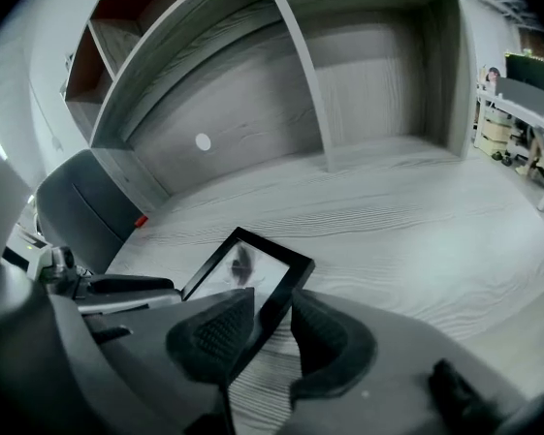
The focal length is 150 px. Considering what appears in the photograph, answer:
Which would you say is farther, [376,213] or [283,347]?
[376,213]

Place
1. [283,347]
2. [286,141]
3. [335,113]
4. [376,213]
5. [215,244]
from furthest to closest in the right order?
[286,141]
[335,113]
[215,244]
[376,213]
[283,347]

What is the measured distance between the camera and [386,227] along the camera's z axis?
0.418 ft

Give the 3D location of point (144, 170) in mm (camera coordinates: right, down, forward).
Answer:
(-489, -183, 445)

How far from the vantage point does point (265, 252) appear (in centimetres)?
15.0

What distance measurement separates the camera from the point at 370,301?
9.2 cm

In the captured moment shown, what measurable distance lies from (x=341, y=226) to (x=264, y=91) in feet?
0.993

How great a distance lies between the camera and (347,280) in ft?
0.365

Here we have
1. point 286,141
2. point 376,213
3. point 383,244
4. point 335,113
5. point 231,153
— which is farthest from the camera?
point 231,153

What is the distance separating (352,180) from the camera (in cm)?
19.3

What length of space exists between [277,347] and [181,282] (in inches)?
6.15

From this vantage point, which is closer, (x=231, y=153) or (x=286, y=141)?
(x=286, y=141)

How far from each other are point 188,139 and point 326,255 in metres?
0.447

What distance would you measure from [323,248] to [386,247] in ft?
0.201

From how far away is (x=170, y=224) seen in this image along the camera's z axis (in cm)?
33.0

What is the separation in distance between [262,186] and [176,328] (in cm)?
25.5

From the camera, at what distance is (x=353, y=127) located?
0.261 metres

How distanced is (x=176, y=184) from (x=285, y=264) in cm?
54.6

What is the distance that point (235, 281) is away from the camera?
13.9 cm

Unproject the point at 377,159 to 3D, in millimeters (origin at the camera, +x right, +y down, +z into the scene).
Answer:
(180, -99, 207)

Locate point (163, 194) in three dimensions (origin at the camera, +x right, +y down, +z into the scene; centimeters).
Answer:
(-44.6, -9.6, 51.7)

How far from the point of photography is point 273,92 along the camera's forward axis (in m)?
0.247

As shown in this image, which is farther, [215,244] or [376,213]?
[215,244]
